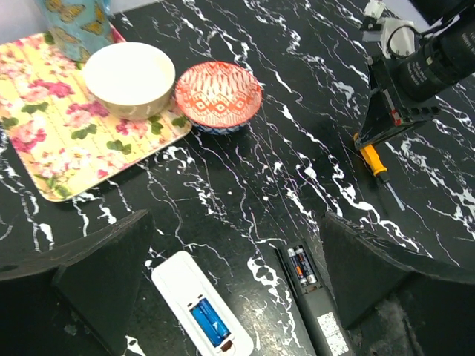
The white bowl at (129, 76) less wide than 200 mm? yes
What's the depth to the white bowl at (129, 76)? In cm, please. 37.8 cm
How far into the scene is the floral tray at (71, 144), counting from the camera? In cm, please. 39.1 cm
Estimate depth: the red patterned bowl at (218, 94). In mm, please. 444 mm
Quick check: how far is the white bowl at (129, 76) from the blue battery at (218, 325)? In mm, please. 323 mm
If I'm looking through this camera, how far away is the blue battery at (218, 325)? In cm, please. 29.8 cm
